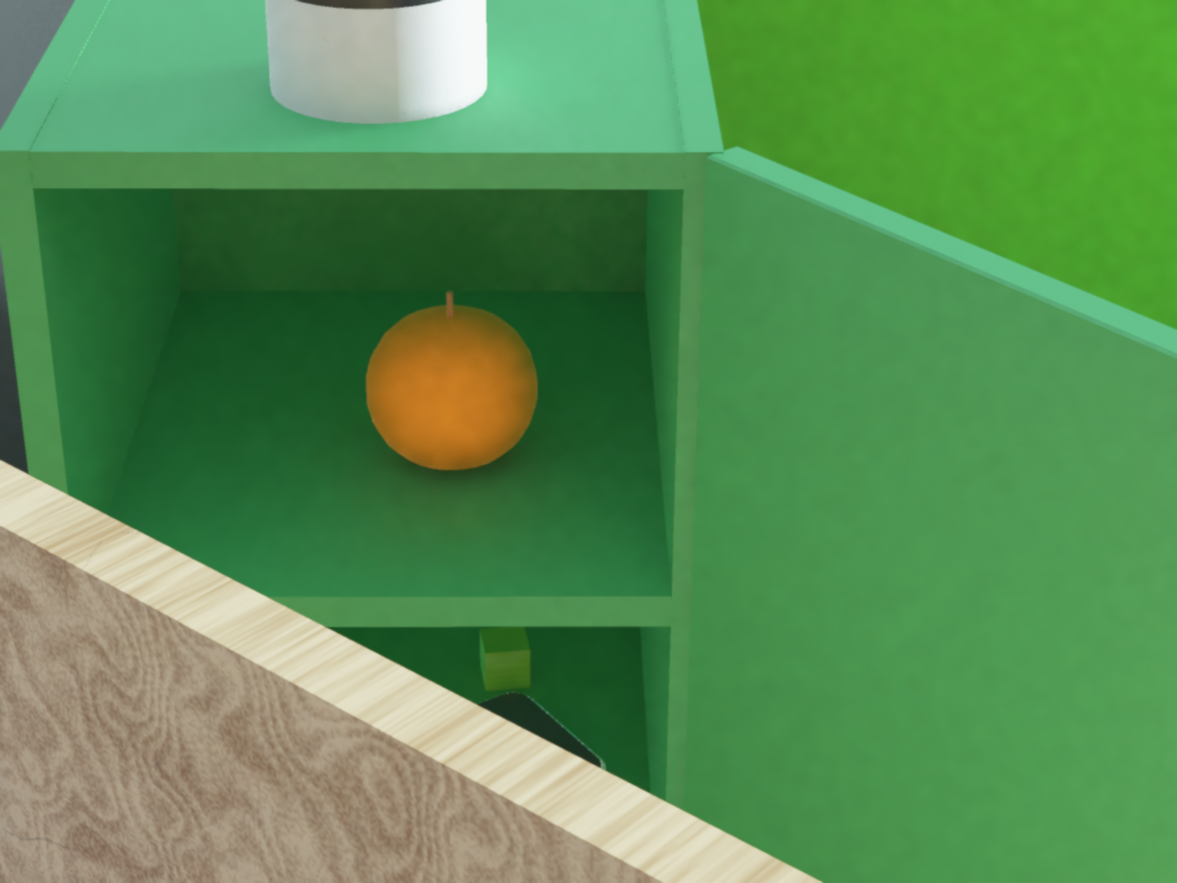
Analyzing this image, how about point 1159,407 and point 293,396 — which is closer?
point 1159,407

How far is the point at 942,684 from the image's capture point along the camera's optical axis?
0.755 metres

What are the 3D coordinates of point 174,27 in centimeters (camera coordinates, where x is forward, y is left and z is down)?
(87.5, 15.6, -15.5)

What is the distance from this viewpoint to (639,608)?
0.852 meters

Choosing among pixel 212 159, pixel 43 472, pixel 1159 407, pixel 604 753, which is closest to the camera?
pixel 1159 407

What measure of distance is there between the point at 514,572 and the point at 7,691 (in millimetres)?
297

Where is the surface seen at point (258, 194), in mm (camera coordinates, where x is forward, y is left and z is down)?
(1057, 150, -112)

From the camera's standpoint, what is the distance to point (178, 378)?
1.001m

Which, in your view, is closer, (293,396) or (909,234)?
(909,234)

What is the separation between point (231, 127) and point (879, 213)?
222 millimetres

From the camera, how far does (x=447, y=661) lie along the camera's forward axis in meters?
1.119

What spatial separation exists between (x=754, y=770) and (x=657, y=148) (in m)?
0.234

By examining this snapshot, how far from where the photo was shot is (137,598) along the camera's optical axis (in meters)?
0.536

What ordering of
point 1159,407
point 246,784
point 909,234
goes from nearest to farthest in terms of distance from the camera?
point 246,784 < point 1159,407 < point 909,234

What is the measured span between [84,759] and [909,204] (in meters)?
1.157

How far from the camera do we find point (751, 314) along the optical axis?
30.43 inches

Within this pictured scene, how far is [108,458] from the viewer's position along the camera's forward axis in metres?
0.901

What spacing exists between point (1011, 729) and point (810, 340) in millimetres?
139

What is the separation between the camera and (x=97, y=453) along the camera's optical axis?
879mm

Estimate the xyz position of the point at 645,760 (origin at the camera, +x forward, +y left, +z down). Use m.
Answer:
(1.051, -0.026, 0.144)

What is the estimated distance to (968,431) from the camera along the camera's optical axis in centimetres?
71.0
